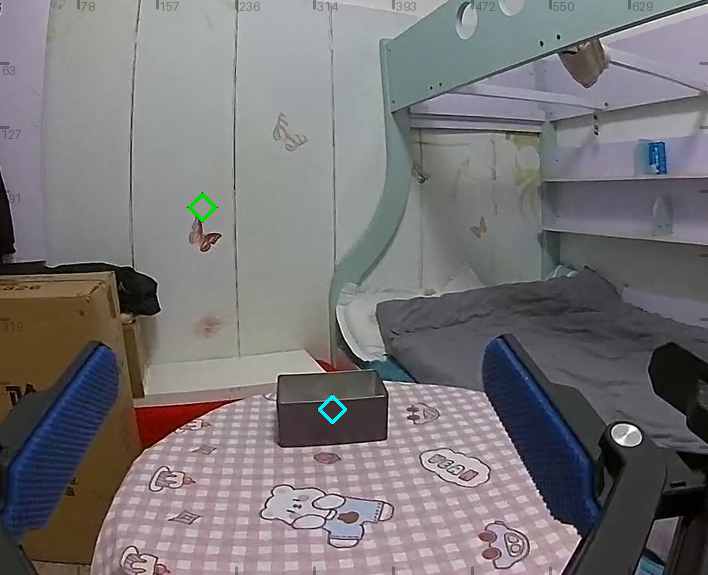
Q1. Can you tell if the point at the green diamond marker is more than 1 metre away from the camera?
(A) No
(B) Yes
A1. B

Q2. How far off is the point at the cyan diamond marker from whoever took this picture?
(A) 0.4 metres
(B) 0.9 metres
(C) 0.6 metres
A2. C

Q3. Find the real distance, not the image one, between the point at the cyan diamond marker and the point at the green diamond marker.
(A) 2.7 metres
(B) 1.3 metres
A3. B

